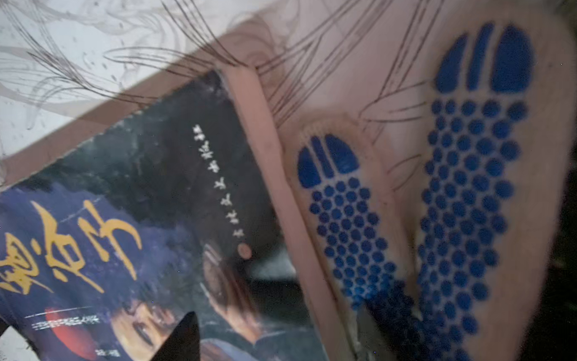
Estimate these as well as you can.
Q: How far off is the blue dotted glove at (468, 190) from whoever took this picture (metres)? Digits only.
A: 0.062
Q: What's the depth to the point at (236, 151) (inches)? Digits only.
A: 3.3
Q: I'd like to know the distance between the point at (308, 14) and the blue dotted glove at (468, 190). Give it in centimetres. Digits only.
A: 5.9
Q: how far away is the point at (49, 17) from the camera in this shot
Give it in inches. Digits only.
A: 4.8
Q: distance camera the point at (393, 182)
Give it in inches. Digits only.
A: 3.3
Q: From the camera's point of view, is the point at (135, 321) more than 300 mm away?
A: nope
